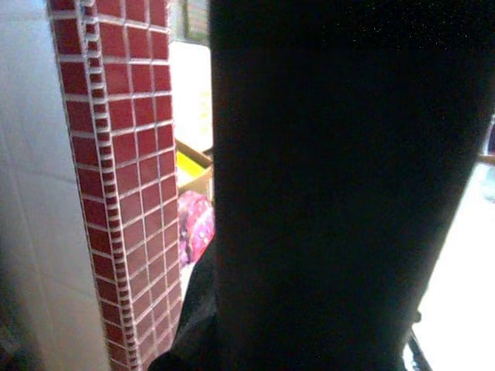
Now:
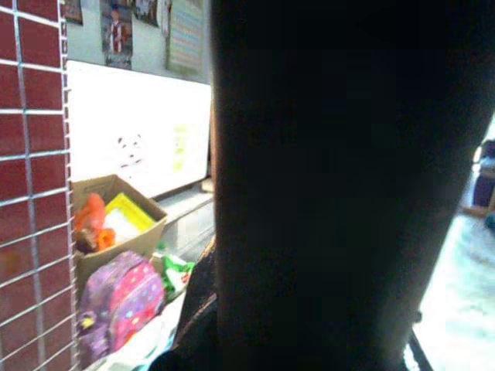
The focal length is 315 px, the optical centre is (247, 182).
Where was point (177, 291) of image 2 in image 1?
hidden
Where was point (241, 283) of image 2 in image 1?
on the gripper
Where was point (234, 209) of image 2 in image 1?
on the gripper
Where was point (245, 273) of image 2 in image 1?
on the gripper
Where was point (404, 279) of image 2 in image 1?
on the gripper
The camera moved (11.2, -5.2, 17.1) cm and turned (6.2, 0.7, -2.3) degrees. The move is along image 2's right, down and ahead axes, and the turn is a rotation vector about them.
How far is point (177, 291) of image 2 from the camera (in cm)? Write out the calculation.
Same point in image 1: hidden, so can't triangulate
Depth ~ 85.7 cm
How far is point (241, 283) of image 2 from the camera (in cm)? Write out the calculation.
Same point in image 1: it moves with the camera, so can't triangulate
Depth ~ 6.5 cm
